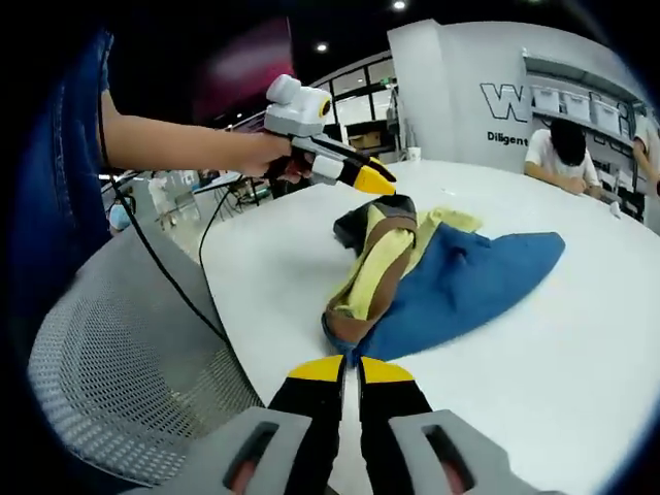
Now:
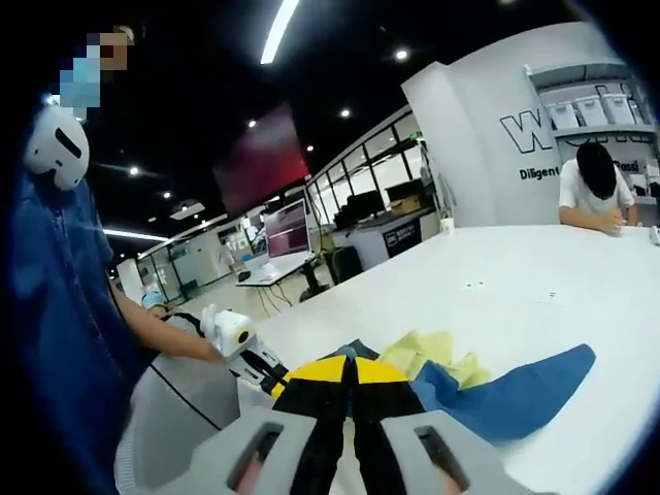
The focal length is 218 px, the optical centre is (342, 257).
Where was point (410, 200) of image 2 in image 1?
[372, 136]
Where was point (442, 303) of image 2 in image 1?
[420, 198]
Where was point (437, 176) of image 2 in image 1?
[403, 120]
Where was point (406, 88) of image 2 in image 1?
[392, 35]
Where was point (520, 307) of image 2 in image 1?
[494, 209]
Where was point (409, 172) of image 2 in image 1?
[373, 113]
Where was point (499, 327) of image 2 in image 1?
[480, 217]
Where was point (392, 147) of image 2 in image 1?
[359, 89]
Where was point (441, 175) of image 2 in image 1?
[407, 120]
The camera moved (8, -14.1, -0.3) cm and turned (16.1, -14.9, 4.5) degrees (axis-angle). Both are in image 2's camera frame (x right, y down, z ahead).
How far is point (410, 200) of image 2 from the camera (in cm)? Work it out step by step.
Same point in image 1: (372, 136)
Lens distortion: too large to triangulate
Depth by eye: about 264.7 cm
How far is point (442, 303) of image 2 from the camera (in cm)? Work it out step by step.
Same point in image 1: (420, 198)
Lens distortion: too large to triangulate
Depth by eye: about 47.6 cm
